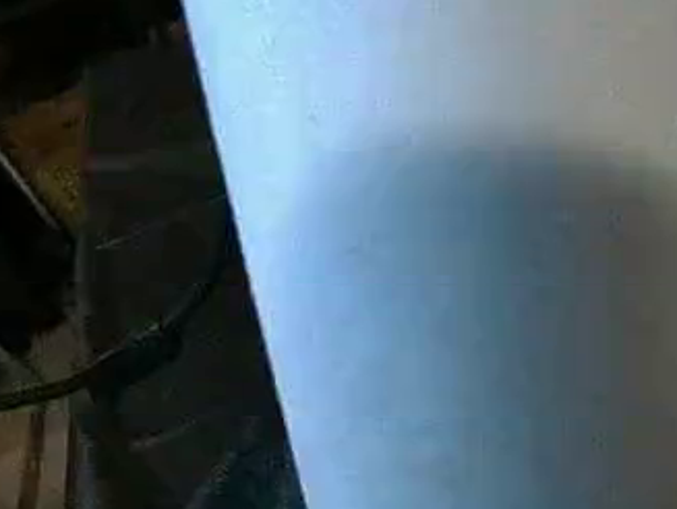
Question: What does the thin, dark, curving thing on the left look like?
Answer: A cable or cord

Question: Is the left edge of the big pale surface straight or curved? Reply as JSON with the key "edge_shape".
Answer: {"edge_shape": "straight"}

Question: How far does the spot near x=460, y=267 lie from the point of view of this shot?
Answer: 59 mm

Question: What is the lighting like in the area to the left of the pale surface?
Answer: It is dim and dark, with only a few brownish patches showing.

